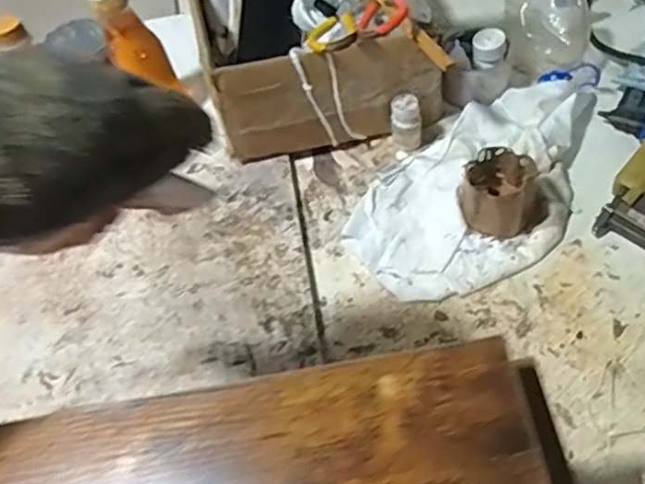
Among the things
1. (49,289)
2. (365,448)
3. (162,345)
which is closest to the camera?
(365,448)

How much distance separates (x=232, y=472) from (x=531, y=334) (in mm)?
348

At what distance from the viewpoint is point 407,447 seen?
0.918 ft

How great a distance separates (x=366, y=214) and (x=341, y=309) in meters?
0.12

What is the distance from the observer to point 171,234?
2.245ft

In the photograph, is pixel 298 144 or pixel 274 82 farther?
pixel 298 144

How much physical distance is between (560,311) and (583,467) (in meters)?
0.15

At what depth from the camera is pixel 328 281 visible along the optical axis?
0.63 m

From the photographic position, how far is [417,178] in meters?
0.68

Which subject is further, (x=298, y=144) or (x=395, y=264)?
(x=298, y=144)

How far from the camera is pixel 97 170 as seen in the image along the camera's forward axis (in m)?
0.30

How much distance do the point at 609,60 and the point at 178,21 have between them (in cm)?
59.8

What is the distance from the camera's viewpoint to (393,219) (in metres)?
0.65

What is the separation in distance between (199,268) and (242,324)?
0.09 metres

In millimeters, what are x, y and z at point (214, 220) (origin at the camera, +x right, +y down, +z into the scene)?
(-113, -22, 687)

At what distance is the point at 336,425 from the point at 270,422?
33 mm

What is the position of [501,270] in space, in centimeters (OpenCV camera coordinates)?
(17.8, 2.8, 59.0)

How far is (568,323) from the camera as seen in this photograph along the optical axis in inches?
21.49

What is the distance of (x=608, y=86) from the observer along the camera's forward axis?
0.72 metres

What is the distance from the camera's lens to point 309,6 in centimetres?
74.7

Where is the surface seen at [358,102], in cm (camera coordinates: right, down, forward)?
(4.2, -15.3, 69.2)

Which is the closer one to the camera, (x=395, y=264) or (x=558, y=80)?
(x=395, y=264)

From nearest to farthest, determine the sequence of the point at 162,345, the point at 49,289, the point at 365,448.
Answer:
the point at 365,448 → the point at 162,345 → the point at 49,289
